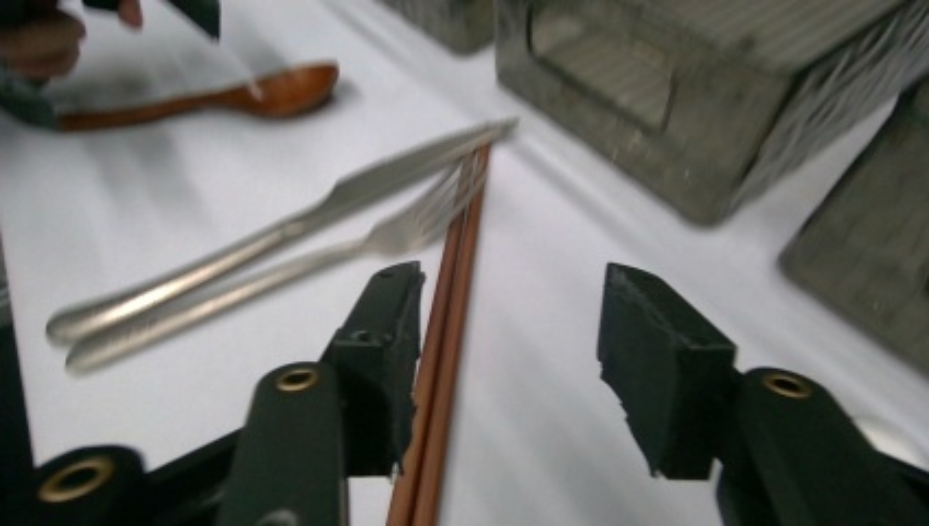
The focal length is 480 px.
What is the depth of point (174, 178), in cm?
25.8
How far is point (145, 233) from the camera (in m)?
0.235
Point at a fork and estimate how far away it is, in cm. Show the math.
Location: (404, 233)
Opposite edges: (102, 365), (485, 180)
Apparent size = sqrt((485 - 102)^2 + (365 - 180)^2) = 425 px
Physical size: about 18.1 cm
Distance from the camera = focal length * physical size / apparent size = 480 * 18.1 / 425 = 20.4 cm
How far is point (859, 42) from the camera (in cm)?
14.9
